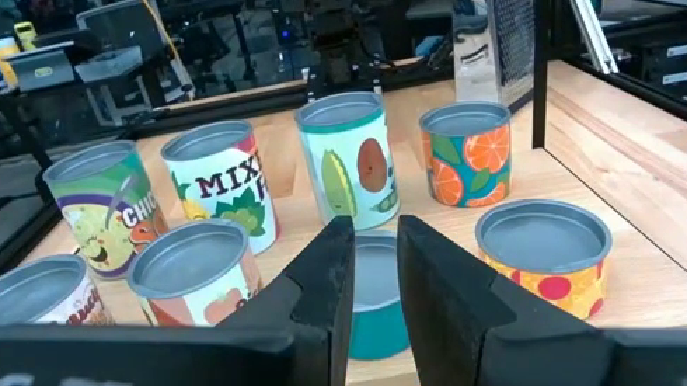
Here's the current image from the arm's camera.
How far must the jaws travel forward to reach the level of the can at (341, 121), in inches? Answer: around 7.4 inches
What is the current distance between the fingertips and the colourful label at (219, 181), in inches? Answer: around 7.9 inches
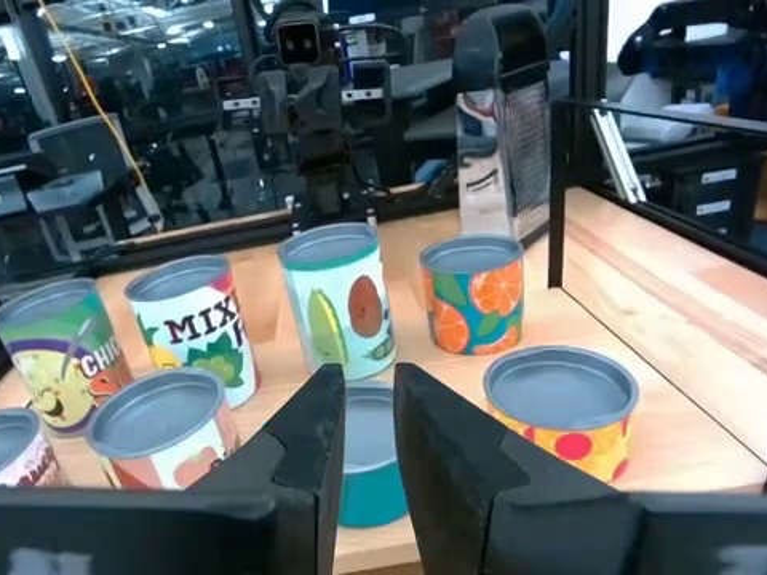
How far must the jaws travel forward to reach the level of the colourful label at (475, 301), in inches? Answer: around 7.6 inches
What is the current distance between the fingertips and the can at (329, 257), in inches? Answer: around 8.3 inches
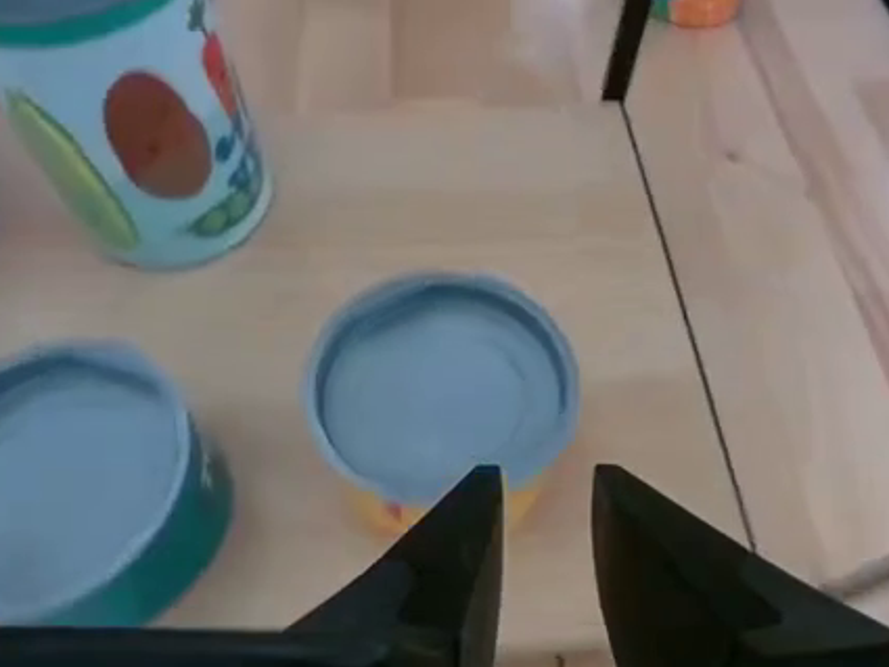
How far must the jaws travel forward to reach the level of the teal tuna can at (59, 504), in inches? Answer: around 1.4 inches
